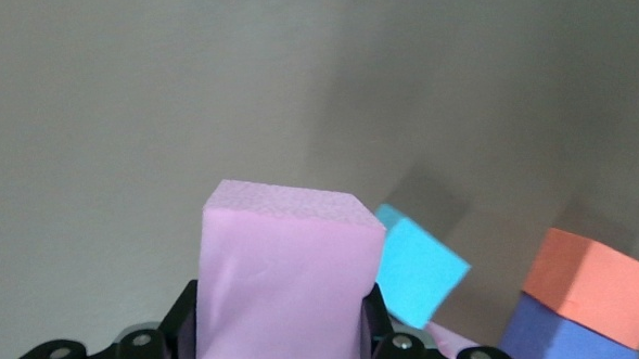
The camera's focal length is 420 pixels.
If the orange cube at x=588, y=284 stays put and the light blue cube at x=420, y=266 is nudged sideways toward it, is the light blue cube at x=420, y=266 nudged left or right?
right
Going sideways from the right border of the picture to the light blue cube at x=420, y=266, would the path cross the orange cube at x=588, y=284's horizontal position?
yes
